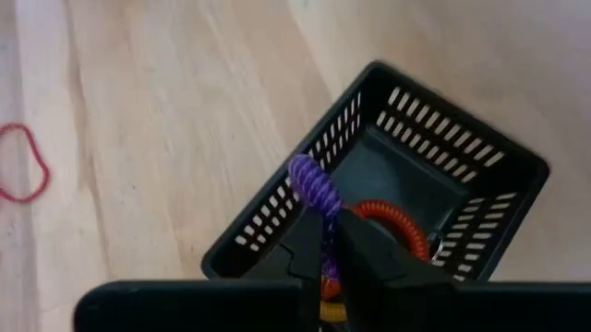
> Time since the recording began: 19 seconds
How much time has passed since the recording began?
19 seconds have passed since the recording began.
> Is point (321, 17) less than 110 millimetres away from where the picture was taken? Return a boolean.
False
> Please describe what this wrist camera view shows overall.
The view looks down on a pale wooden surface with a black plastic basket that has slotted sides. Coiled items in bright colors are in and above the basket, and a red loop lies off to the left. Dark gripper parts reach in along the bottom edge of the photo.
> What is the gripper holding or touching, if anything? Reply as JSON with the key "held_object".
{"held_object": "purple coiled cord"}
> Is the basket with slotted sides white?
No, it's black.
> How far apart are point (198, 209) and the tray located at (405, 199) in real space, point to point (mm)?
144 millimetres.
